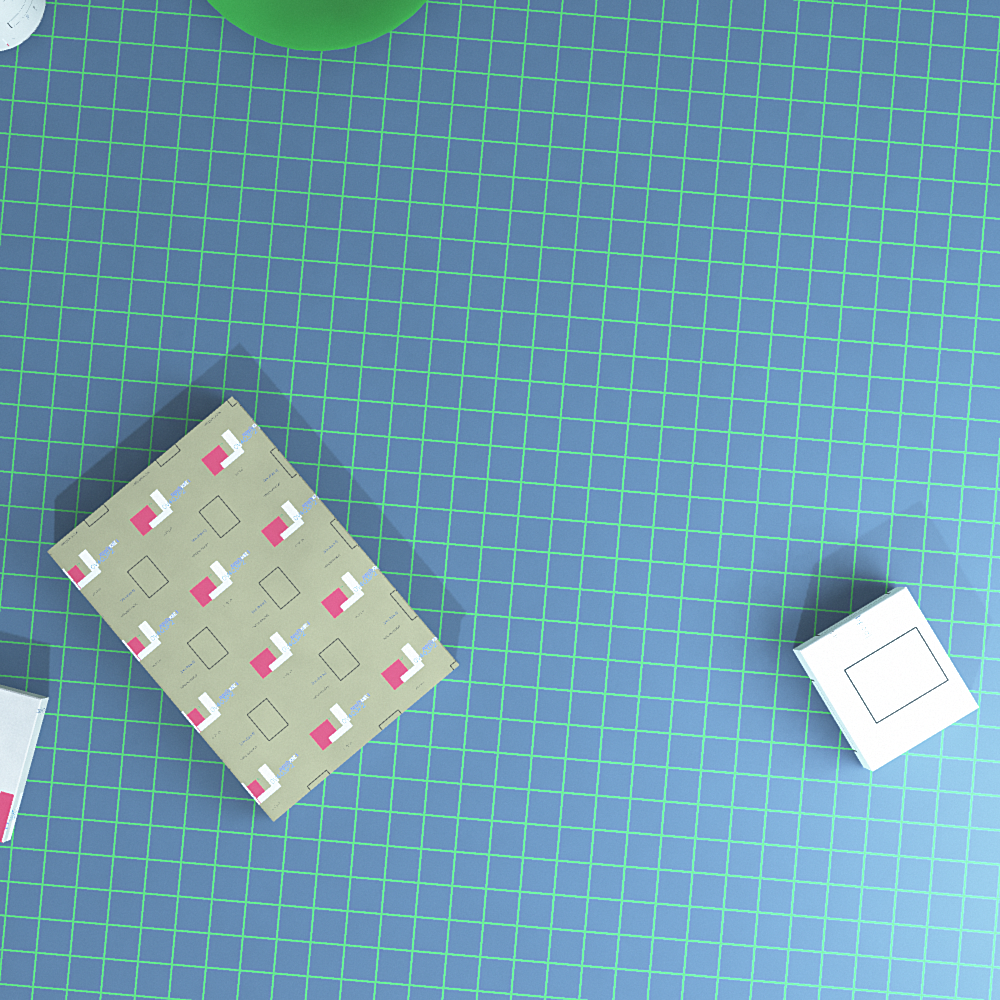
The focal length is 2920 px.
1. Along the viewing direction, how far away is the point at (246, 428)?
Roughly 170 cm
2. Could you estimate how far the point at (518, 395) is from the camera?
Roughly 172 cm
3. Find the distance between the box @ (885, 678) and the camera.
Roughly 167 cm
